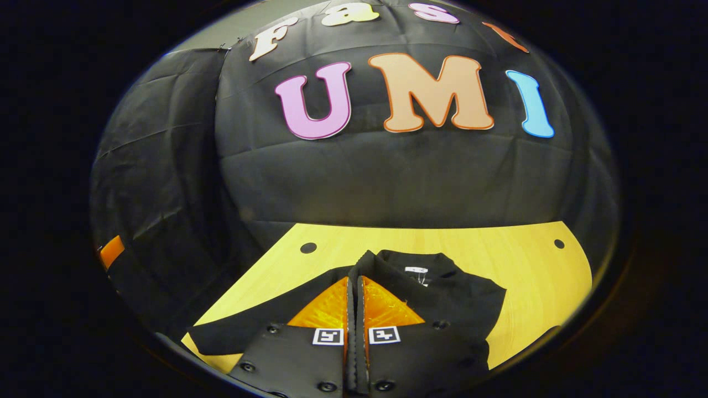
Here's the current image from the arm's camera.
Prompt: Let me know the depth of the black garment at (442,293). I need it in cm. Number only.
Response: 30.0

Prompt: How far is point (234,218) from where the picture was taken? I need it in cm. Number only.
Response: 85.6

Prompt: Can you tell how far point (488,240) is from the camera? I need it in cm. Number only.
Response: 42.6

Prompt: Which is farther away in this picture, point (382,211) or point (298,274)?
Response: point (382,211)

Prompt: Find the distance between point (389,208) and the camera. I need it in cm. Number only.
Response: 61.9

